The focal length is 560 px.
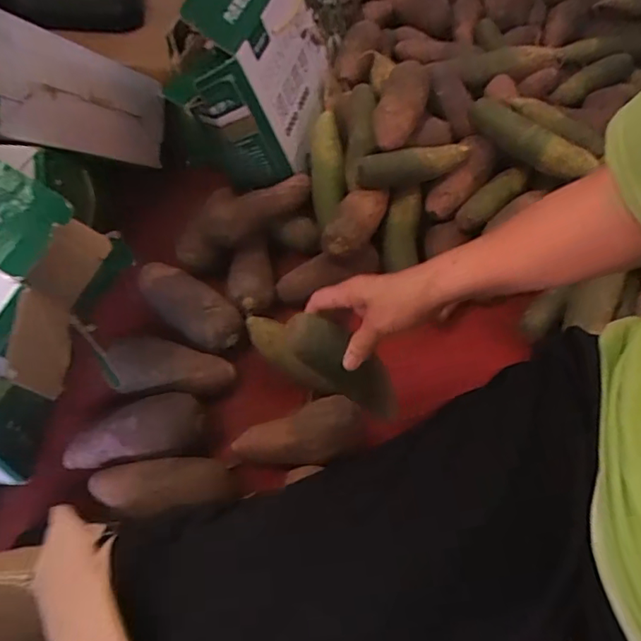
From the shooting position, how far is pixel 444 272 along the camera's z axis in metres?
0.47

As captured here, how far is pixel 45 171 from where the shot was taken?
0.70 meters

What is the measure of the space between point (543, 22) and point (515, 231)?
1.07 meters

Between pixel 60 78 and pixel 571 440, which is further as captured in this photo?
pixel 60 78

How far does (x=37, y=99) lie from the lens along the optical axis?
0.73 meters

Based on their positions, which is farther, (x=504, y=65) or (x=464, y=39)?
(x=464, y=39)

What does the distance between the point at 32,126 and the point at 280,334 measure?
42.2cm

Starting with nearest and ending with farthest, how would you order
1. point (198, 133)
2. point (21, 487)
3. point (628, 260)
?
point (628, 260) → point (21, 487) → point (198, 133)

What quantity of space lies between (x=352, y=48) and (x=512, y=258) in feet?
2.35

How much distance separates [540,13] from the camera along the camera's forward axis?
4.204 ft

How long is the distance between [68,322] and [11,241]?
0.299 ft

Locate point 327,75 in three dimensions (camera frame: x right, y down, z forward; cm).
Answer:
(1.4, -44.6, 101.7)

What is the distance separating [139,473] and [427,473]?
421 millimetres

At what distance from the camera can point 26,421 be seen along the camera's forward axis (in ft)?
2.24

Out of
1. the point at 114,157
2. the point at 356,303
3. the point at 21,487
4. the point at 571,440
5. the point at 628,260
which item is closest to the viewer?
the point at 571,440

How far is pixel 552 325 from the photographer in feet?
2.57

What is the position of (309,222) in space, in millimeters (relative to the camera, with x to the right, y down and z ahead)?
(-18, -160, 913)

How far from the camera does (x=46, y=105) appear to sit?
0.75 meters

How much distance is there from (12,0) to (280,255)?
701 mm

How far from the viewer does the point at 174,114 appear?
973 mm

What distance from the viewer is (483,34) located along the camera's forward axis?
42.50 inches

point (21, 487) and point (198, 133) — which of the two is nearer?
point (21, 487)

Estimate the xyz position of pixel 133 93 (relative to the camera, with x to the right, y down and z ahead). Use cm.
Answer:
(-29.9, -36.3, 89.3)
